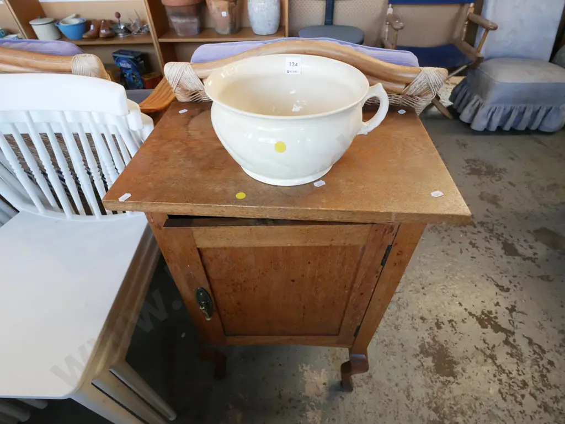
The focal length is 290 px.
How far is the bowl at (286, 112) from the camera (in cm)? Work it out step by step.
Opposite edges: (209, 113), (387, 113)
Physical span ≈ 29.4 cm
Span in the image = 387 - 209 = 178 px
Depth = focal length · physical span / span in the image = 290 · 29.4 / 178 = 47.9 cm
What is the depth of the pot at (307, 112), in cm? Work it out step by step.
Opposite edges: (210, 112), (387, 112)
Physical span ≈ 29.4 cm
Span in the image = 387 - 210 = 177 px
Depth = focal length · physical span / span in the image = 290 · 29.4 / 177 = 48.2 cm
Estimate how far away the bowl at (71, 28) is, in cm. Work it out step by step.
Opposite edges: (56, 25), (86, 25)
Physical span ≈ 19.6 cm
Span in the image = 86 - 56 = 30 px
Depth = focal length · physical span / span in the image = 290 · 19.6 / 30 = 189.5 cm
